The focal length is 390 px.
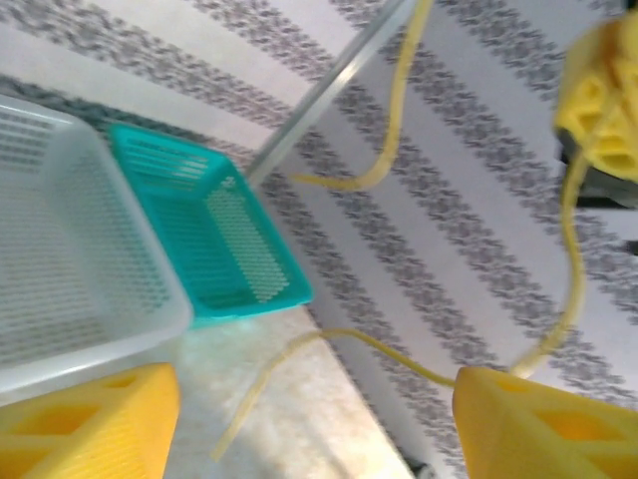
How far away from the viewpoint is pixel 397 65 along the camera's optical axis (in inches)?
30.69

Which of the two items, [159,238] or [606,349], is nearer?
[159,238]

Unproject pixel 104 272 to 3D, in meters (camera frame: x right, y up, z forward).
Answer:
(-0.264, -0.038, 0.495)

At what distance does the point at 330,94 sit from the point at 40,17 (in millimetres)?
529

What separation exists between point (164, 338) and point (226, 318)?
0.100 meters

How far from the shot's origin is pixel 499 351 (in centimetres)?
69.2

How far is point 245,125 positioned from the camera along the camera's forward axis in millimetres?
824

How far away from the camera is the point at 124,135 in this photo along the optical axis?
0.597 meters

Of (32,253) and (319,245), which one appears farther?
(319,245)

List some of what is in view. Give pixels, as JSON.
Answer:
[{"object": "yellow cable", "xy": [573, 259]}]

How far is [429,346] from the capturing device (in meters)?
0.757

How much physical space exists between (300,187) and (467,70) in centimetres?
41.1

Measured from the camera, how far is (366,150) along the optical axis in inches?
32.27

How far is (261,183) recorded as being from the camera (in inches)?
37.92

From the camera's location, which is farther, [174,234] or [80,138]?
[174,234]

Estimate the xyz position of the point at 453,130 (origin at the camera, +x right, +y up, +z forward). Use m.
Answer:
(0.262, 0.209, 0.727)

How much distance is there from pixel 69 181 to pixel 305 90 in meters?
0.505

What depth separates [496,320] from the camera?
693 millimetres
